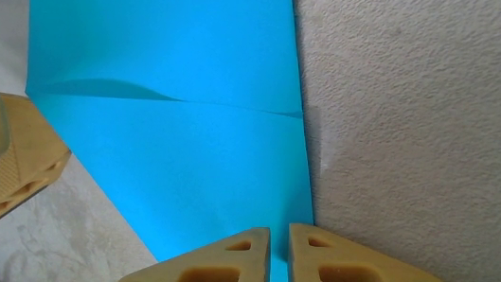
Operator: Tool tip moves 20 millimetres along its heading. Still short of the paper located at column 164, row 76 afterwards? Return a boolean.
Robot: True
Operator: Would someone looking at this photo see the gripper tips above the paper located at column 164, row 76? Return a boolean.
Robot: False
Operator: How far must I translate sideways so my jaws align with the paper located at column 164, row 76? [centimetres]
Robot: Left 3.5 centimetres
